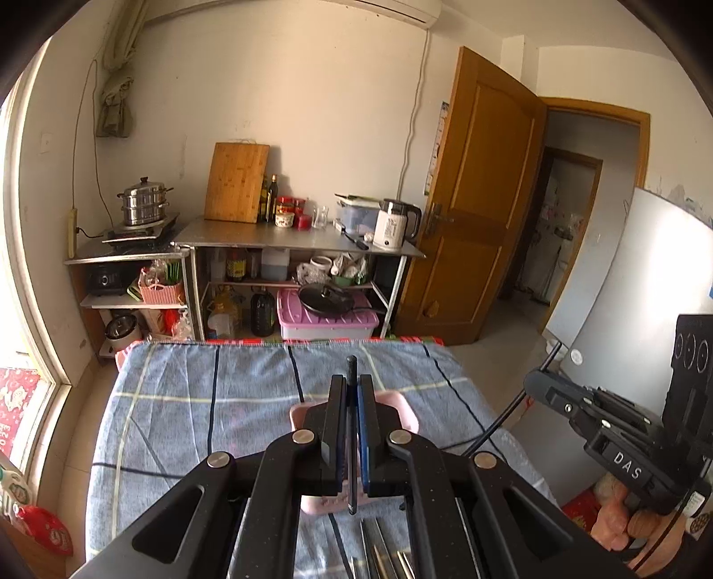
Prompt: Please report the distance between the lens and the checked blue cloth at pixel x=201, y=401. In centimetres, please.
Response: 41.8 centimetres

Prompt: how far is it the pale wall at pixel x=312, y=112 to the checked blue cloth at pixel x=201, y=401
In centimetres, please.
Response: 148.7 centimetres

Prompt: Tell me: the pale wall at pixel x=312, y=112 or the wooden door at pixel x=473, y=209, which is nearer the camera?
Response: The pale wall

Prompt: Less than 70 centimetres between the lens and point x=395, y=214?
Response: No

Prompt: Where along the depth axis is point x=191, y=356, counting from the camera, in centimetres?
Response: 49.5 centimetres

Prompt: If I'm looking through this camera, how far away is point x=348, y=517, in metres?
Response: 0.302 metres

